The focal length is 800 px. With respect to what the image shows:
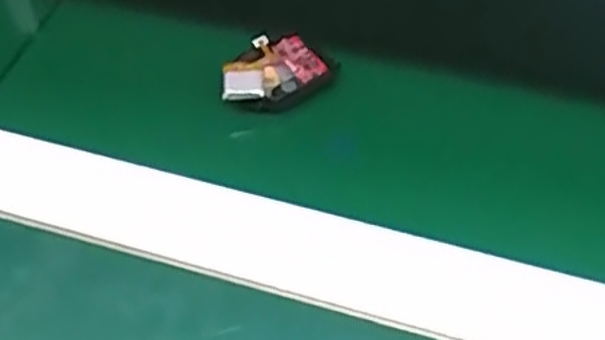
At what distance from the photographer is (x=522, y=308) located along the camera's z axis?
0.304m

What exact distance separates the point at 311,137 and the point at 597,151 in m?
0.131

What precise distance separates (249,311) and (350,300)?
39 millimetres

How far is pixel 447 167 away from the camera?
38.5 cm

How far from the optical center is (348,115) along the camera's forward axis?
0.377 m

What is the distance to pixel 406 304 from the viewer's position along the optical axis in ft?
0.997

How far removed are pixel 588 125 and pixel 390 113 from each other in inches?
3.52

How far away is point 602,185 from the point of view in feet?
1.200

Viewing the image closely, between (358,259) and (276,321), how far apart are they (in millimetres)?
41

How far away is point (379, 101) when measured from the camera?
37.5cm

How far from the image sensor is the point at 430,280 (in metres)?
0.311

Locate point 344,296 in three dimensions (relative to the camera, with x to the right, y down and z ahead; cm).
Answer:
(1.6, 4.9, 30.8)

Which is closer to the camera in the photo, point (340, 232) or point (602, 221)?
point (340, 232)

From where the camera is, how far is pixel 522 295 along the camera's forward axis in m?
0.308

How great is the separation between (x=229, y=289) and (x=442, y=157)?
0.428 feet

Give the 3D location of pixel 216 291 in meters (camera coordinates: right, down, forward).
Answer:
(-0.034, 0.047, 0.309)

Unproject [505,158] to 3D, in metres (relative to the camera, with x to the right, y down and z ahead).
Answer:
(0.095, -0.005, 0.378)

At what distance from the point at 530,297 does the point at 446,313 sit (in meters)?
0.034

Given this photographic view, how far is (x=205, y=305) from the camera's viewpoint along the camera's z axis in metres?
0.307

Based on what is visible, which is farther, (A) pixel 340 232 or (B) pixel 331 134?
(B) pixel 331 134

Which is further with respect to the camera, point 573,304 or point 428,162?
point 428,162
